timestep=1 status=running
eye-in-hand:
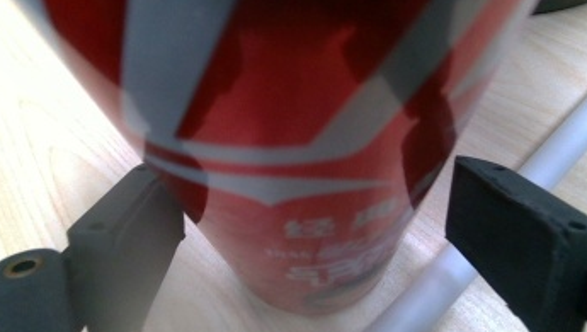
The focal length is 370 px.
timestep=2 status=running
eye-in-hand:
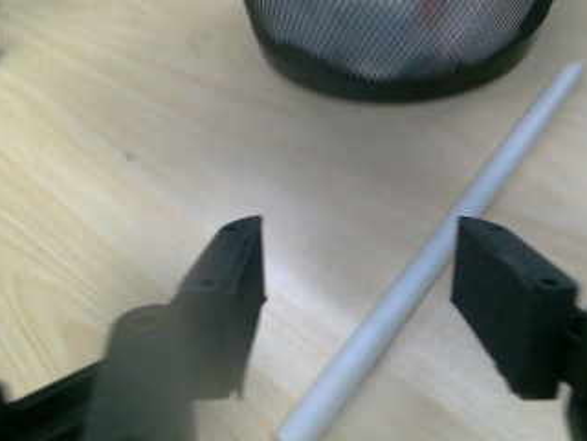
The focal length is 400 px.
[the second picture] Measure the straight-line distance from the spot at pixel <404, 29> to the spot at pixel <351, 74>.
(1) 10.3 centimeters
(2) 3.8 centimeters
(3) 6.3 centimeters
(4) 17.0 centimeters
2
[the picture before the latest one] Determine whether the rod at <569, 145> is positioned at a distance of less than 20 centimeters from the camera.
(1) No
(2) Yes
2
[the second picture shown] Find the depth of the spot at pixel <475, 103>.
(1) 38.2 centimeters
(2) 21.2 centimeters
2
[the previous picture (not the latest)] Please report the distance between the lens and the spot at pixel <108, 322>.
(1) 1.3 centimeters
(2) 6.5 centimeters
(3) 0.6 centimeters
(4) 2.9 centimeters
2
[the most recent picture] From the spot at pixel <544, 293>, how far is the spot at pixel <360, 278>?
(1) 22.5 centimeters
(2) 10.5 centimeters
2
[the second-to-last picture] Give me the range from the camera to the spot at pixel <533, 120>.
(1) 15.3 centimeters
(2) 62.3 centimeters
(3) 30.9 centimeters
1
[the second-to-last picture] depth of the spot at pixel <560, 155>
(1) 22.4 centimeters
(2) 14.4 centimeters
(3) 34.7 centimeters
2
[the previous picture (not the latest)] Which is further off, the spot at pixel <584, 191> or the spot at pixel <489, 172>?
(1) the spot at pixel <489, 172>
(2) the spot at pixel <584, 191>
2
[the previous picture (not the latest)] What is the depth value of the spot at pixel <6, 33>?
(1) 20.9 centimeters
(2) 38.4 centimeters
1
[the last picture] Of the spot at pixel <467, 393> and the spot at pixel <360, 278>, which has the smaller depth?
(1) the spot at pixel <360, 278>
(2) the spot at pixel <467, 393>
2
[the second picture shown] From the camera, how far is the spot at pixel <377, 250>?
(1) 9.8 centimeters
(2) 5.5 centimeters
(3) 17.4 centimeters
3
